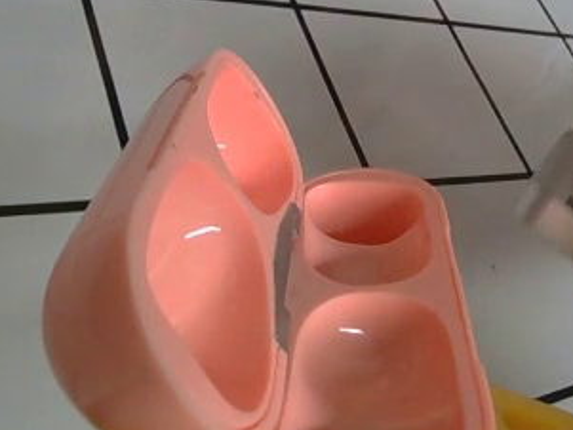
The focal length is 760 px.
Prompt: Depth reading at the charging case at pixel (322,339) (m)?
Response: I'd say 0.080 m.

Prompt: How far does the camera sit from pixel (200,227) (m)?
Response: 0.078 m or so.

Prompt: I'm trying to tell which is farther from the camera, pixel (61,314) or pixel (12,19).
Response: Pixel (12,19), I'd say.

Prompt: Distance from camera to pixel (425,168): does it exceed 0.1 m? (yes/no)
Response: yes

Prompt: Is pixel (351,381) at less than 0.1 m from the camera? (yes/no)
Response: yes

Prompt: What's the camera depth reading for pixel (139,65) (m)?
Response: Roughly 0.287 m from the viewpoint.

Prompt: the camera and pixel (25,417) more than 0.1 m apart? (yes/no)
Response: yes

